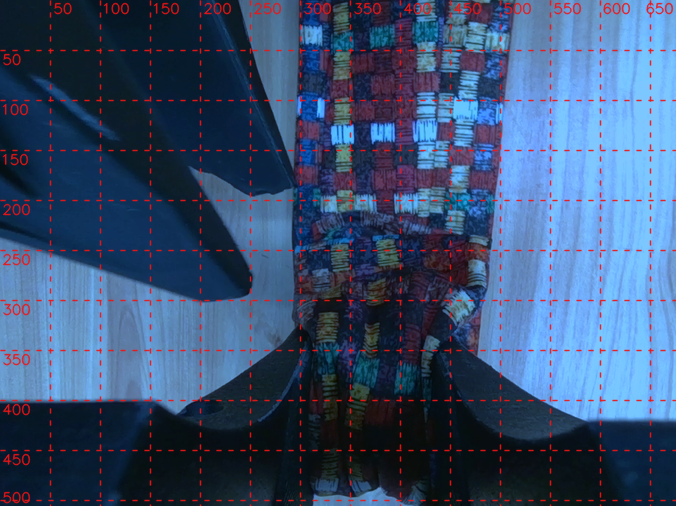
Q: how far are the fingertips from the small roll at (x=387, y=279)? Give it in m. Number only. 0.018
